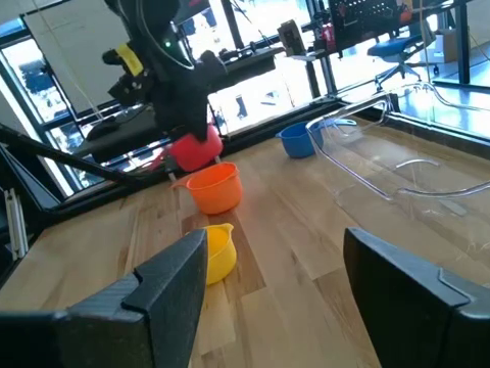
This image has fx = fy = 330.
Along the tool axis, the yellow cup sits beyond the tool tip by 22.1 centimeters.
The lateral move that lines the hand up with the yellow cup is 3.9 centimeters to the left.
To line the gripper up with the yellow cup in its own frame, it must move 14.5 centimeters down.
